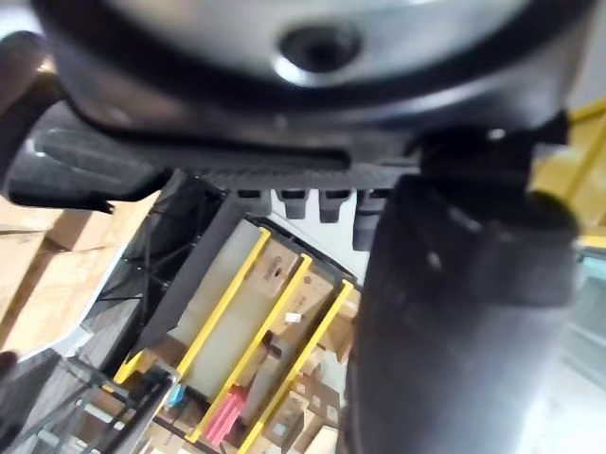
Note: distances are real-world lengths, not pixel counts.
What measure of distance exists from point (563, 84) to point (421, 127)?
0.020 meters

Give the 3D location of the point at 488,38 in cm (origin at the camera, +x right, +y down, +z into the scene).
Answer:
(2.3, -2.7, 3.7)

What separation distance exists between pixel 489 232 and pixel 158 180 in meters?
0.648

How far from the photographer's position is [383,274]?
0.186 ft

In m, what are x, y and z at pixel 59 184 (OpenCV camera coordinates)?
(-0.350, -0.078, 0.377)

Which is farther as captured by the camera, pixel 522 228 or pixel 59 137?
pixel 59 137

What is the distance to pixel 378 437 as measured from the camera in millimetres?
60

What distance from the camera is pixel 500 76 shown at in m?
0.040

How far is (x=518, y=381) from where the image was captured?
4.6 cm

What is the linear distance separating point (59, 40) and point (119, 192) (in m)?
0.553

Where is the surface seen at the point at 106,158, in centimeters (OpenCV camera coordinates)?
(-31.6, -12.7, 42.1)

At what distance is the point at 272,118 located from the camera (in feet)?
0.157

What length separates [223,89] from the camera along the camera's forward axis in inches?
1.78

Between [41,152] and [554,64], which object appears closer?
[554,64]

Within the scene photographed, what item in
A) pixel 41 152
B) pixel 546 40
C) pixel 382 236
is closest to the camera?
pixel 546 40

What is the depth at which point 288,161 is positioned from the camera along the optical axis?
0.057 metres

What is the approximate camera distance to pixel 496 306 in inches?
1.66

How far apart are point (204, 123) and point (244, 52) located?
0.014m

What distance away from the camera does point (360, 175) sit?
0.065 meters

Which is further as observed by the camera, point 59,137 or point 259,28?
point 59,137

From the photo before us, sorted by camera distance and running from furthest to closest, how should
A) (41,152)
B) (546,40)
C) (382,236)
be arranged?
(41,152), (382,236), (546,40)

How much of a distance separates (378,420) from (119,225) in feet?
2.179
